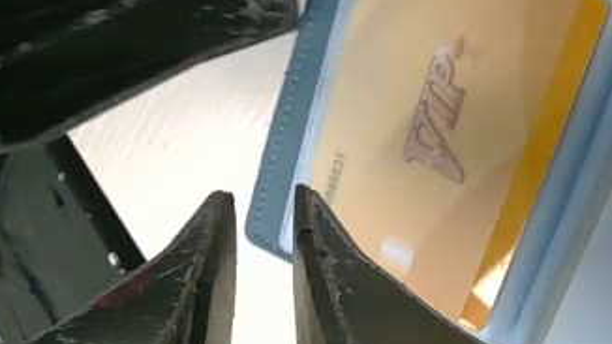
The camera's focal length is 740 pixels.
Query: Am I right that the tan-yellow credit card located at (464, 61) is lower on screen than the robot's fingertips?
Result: no
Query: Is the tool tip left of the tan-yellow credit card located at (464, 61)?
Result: yes
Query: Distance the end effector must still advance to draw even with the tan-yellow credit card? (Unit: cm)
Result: 3.6
